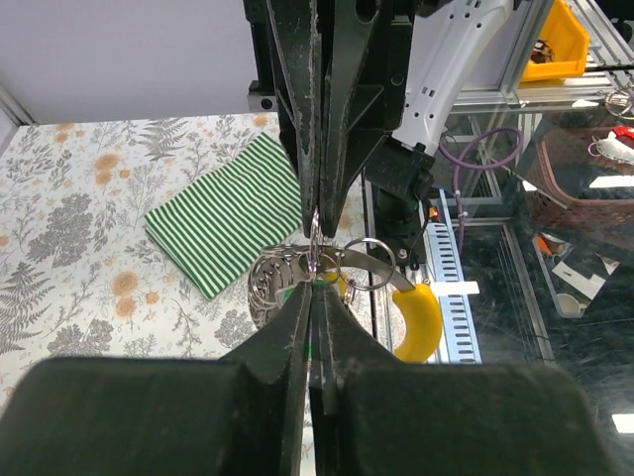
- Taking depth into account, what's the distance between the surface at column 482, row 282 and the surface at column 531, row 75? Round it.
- approx. 48 centimetres
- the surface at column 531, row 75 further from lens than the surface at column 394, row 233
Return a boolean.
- true
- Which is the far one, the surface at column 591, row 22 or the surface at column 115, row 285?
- the surface at column 591, row 22
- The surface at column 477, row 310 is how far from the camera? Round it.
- approx. 52 centimetres
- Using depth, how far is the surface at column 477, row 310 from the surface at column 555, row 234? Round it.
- approx. 19 centimetres
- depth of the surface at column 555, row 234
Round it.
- approx. 58 centimetres
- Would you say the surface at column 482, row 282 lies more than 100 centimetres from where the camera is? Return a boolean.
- false
